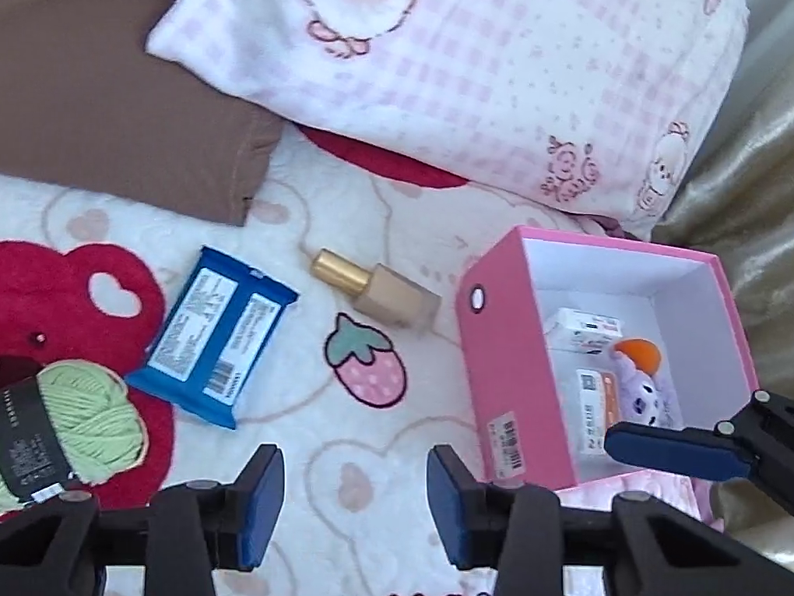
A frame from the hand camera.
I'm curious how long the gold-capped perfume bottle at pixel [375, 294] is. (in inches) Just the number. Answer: 4.4
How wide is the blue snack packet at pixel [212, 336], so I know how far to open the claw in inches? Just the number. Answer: 2.9
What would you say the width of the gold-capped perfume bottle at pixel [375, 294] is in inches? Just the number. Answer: 1.7
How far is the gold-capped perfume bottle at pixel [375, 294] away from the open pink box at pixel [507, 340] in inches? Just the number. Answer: 4.4
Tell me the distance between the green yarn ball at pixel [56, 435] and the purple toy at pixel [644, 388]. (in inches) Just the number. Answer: 19.8
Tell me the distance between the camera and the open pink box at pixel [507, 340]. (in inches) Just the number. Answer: 17.5
